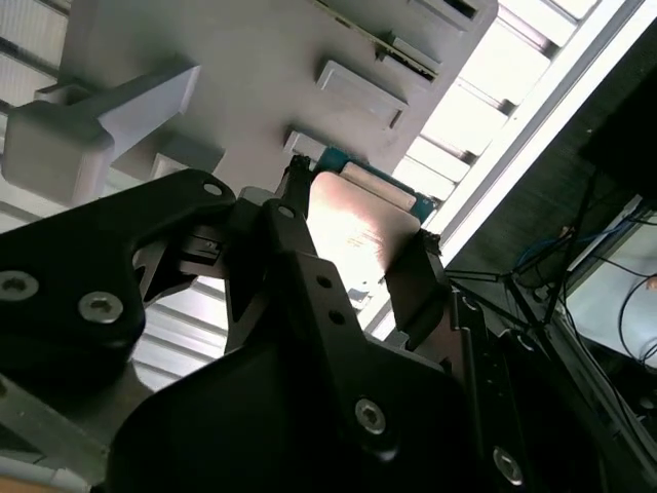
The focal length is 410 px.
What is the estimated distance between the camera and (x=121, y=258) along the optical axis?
0.243ft

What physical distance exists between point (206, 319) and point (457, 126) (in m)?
0.262

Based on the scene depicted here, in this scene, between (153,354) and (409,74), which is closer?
(409,74)

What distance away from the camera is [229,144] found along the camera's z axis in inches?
10.77

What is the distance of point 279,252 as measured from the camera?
3.65 inches

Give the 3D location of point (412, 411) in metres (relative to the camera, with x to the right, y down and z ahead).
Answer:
(0.016, 0.030, 0.074)

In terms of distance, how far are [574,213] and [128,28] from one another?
4.398 feet

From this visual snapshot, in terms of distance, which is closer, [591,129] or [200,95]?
[200,95]

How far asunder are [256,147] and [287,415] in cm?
23.3

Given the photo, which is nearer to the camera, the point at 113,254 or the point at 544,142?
the point at 113,254

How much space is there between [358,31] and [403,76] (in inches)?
1.62

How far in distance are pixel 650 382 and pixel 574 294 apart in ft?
2.291

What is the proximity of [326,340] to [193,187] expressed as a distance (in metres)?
0.056

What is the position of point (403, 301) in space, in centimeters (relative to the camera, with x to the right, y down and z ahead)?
(2.6, 1.9, 14.0)

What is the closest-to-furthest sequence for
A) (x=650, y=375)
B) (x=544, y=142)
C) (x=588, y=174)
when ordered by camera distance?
(x=544, y=142) → (x=588, y=174) → (x=650, y=375)

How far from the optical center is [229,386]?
65mm

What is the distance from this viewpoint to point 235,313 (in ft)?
0.337

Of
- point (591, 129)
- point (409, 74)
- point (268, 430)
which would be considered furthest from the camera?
point (591, 129)

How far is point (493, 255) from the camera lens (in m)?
1.335

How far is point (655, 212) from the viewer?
3.477 feet

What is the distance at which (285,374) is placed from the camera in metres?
0.073

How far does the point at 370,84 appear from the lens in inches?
9.54

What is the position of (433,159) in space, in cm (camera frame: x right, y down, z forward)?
(7.5, -6.0, 28.6)
